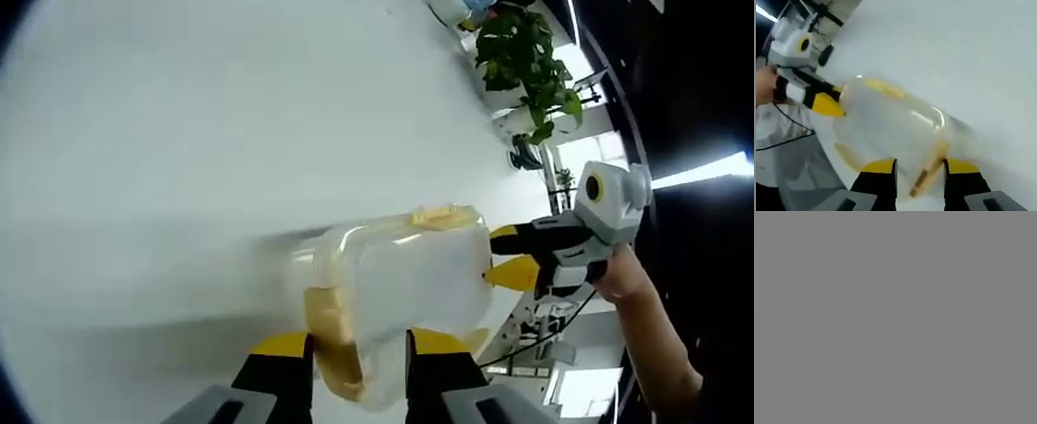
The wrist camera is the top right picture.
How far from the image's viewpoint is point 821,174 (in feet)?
1.032

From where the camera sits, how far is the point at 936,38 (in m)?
0.229

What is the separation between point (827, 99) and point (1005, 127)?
234mm

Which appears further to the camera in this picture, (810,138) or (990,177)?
(810,138)

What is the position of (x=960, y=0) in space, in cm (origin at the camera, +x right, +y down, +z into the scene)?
(12.8, -22.6, 21.8)

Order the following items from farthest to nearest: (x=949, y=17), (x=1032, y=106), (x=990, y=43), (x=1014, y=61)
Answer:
(x=949, y=17) > (x=990, y=43) > (x=1014, y=61) > (x=1032, y=106)

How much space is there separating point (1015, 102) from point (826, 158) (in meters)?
0.449

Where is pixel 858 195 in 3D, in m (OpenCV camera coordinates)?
(-0.021, 0.047, 0.061)

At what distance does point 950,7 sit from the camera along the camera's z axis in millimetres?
228

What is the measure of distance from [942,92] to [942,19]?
0.157 metres

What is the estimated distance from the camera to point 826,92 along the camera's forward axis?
0.244m

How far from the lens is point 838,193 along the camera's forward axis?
0.198 feet

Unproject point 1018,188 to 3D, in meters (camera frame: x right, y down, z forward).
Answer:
(0.141, 0.110, 0.101)

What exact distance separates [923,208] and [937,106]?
15.9 cm

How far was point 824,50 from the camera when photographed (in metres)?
0.518

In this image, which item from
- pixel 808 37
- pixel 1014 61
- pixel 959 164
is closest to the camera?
pixel 959 164

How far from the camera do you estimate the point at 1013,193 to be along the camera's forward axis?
103 mm

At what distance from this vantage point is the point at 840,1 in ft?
11.654

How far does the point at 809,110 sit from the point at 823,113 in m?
0.427

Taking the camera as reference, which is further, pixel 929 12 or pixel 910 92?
pixel 929 12

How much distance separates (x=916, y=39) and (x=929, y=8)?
3.75 inches

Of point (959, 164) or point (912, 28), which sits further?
point (912, 28)

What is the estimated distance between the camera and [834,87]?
0.833 ft
